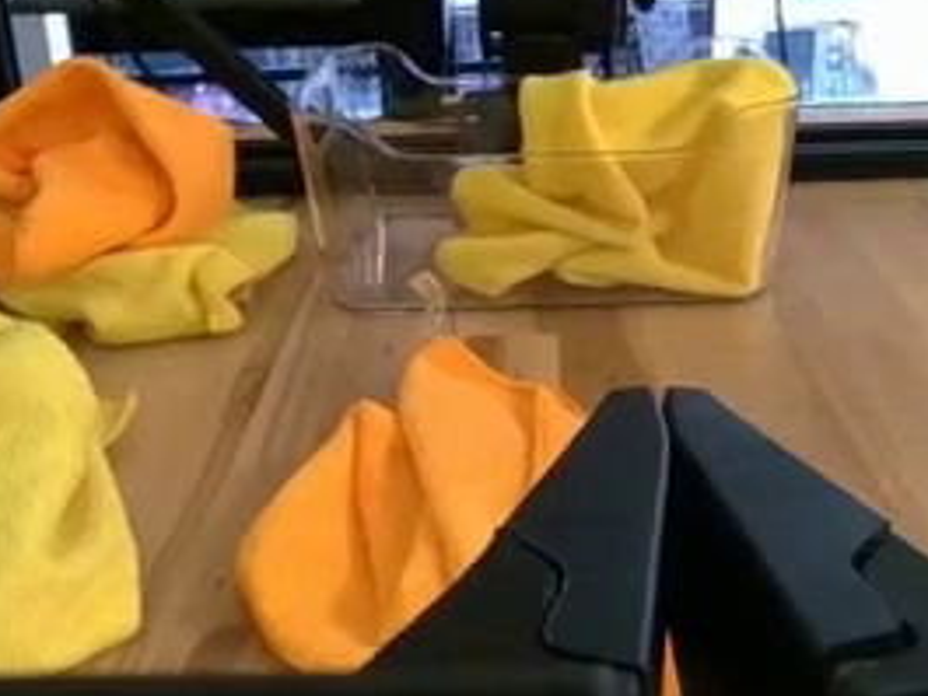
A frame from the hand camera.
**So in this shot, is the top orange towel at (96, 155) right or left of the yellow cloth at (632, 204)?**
left

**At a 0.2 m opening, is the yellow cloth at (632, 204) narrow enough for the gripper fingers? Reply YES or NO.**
YES

